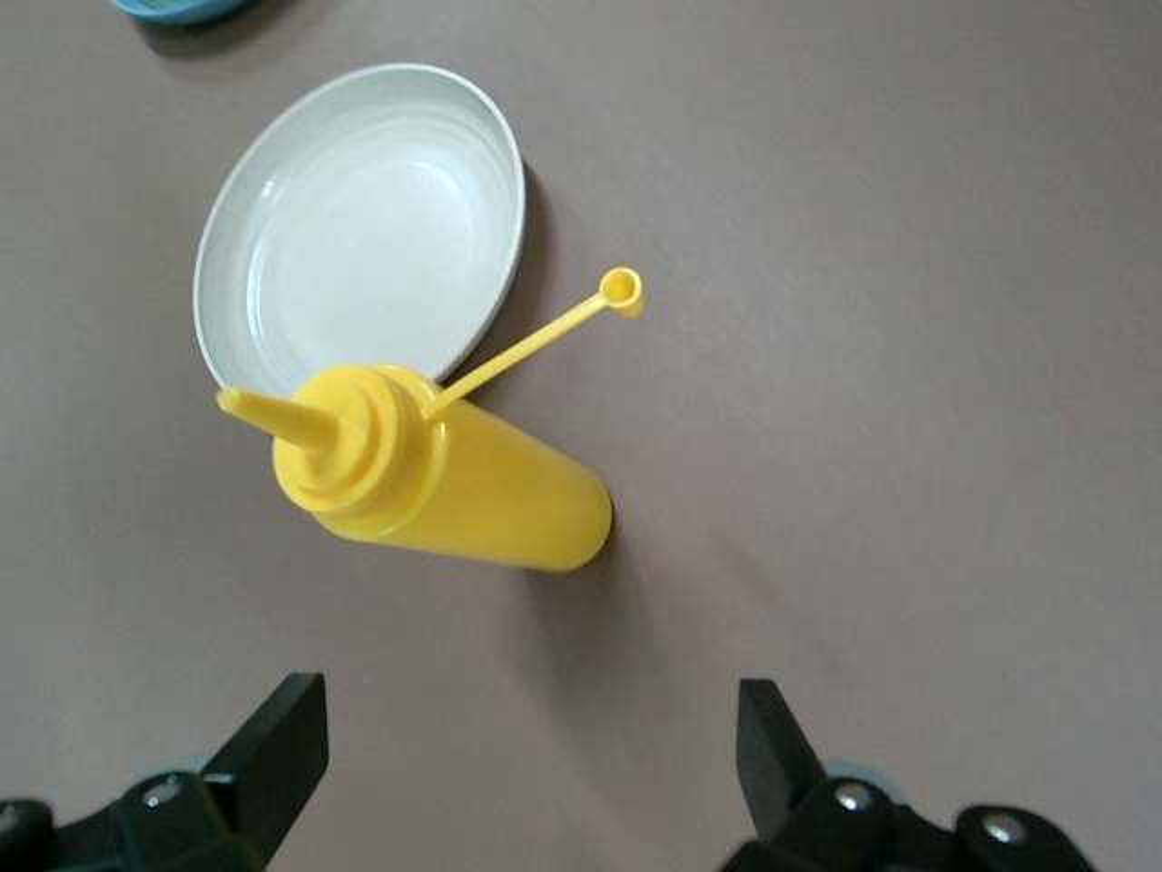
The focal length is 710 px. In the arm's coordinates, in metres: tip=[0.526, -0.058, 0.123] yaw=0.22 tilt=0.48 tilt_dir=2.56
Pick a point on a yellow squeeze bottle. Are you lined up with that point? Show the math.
Yellow squeeze bottle: at (385, 453)
Spot straight below the gripper: (663, 653)
Offset right in the picture ~ -0.030 m
Offset up in the picture ~ 0.056 m
Picture right, in the arm's axes = (cos(yaw), sin(yaw)) = (cos(0.22), sin(0.22)) = (0.976, 0.218)
Picture up, in the arm's axes = (-sin(yaw), cos(yaw)) = (-0.218, 0.976)
Move = offset right * picture right + offset up * picture up = -0.030 * (0.976, 0.218) + 0.056 * (-0.218, 0.976) = (-0.041, 0.048) m
Target = tip + move = (0.526, -0.058) + (-0.041, 0.048) = (0.485, -0.010) m
Distance to move = sqrt((-0.041)**2 + 0.048**2) = 0.063 m
Lined up (within 0.02 m)? 0.063 >= 0.02, so no
